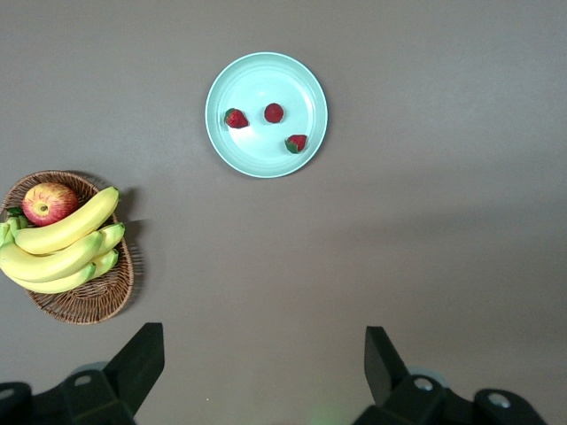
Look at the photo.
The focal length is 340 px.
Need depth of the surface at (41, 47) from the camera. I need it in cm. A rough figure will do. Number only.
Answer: 57
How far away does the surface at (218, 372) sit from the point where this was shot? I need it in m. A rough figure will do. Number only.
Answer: 0.67
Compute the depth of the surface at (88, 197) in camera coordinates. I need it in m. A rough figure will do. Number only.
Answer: 0.59
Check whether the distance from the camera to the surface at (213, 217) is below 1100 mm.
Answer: yes
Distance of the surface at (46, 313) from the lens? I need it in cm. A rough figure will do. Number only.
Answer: 65
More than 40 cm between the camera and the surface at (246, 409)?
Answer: yes
